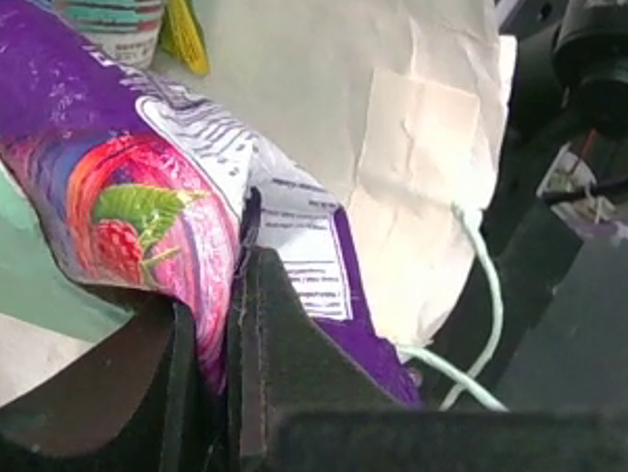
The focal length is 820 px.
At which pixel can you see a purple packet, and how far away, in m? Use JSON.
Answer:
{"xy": [92, 174], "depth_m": 0.111}

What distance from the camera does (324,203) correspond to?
156 mm

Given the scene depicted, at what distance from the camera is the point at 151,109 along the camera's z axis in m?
0.118

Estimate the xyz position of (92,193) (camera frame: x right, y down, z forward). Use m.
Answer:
(-0.030, -0.006, 0.111)

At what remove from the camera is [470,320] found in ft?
1.492

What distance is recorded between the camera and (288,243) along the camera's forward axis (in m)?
0.152

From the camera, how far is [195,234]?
10.7 centimetres

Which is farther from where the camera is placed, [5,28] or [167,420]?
[5,28]

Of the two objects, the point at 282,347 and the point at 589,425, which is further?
the point at 282,347

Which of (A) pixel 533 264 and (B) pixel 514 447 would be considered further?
(A) pixel 533 264

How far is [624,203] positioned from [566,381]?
119 millimetres

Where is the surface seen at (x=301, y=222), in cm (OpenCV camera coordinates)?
(-0.3, -0.3, 15.4)

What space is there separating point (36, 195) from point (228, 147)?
0.095 feet

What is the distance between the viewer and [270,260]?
136 mm

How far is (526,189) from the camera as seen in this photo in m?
0.482

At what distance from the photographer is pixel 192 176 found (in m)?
0.110

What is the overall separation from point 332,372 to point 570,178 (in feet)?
1.462

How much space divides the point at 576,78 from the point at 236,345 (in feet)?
1.105
